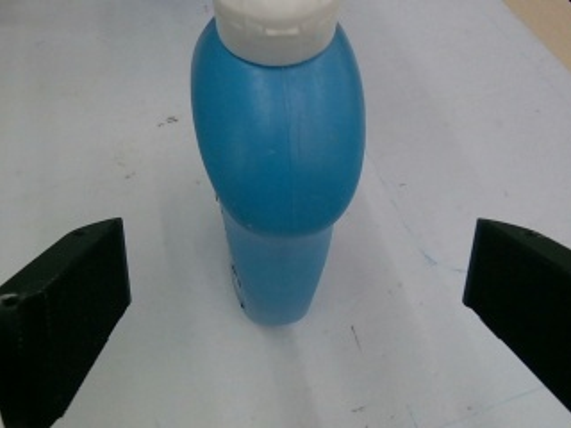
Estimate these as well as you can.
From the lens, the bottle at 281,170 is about 10.5cm away.
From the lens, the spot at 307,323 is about 24.1cm away.
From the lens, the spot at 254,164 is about 10.5cm away.
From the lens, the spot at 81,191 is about 27.7cm away.
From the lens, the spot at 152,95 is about 32.2cm away.
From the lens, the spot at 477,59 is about 35.4cm away.
